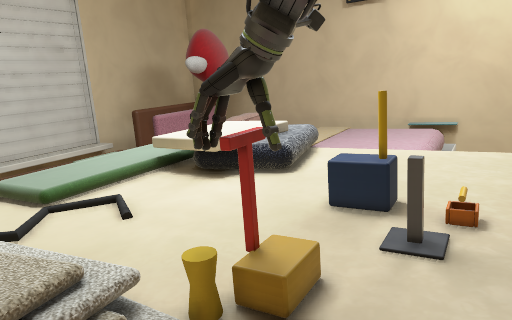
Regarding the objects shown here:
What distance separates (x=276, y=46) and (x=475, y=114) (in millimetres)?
3677

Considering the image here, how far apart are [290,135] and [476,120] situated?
278.6cm

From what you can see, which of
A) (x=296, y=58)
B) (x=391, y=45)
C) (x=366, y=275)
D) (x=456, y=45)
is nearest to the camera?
(x=366, y=275)

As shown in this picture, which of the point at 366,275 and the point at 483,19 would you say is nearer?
the point at 366,275

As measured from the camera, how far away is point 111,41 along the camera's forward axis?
13.205 ft

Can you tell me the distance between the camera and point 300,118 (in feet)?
14.665

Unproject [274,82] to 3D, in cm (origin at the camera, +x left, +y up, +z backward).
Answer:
(-21.5, 90.2, -454.1)

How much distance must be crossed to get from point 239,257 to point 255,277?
0.194m

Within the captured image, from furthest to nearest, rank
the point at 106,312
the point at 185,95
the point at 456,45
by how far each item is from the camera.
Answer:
1. the point at 185,95
2. the point at 456,45
3. the point at 106,312

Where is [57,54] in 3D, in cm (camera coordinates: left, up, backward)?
(175.9, 93.5, -345.5)

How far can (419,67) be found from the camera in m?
3.724

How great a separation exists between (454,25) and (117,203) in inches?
137.95

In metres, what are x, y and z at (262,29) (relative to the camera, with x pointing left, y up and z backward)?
(-0.008, 0.157, -0.470)

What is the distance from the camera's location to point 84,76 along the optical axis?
369.2cm

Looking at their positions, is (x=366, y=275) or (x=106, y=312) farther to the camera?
(x=366, y=275)

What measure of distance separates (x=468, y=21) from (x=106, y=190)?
346.1 cm

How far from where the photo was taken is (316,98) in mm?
4320

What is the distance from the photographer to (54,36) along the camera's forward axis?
3.425 metres

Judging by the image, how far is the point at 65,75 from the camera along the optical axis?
11.575 feet

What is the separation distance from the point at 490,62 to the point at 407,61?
694mm

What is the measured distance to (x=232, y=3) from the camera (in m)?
4.601

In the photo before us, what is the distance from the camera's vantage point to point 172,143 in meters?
1.469

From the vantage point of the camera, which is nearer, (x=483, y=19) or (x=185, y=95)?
(x=483, y=19)
